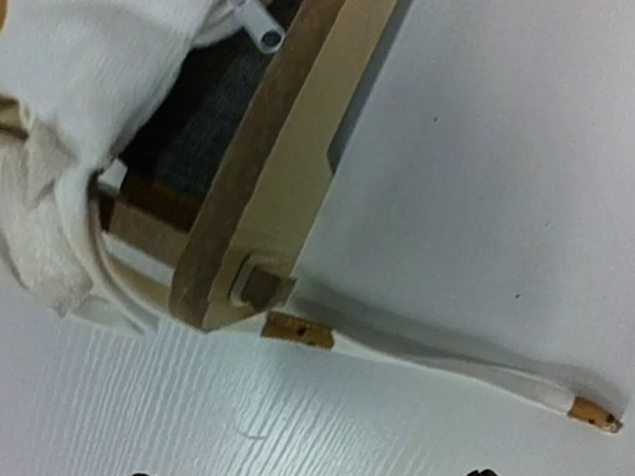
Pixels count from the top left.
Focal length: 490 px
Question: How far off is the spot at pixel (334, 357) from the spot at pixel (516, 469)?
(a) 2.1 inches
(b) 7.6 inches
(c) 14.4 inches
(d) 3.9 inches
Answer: d

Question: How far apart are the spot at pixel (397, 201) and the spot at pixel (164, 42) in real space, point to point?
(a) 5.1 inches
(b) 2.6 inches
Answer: a

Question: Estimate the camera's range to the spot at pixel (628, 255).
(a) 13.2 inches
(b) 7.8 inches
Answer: b

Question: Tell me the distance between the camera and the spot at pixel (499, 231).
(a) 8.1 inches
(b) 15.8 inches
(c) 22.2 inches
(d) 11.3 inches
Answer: a

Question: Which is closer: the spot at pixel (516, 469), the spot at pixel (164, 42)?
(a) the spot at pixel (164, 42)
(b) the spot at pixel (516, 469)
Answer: a

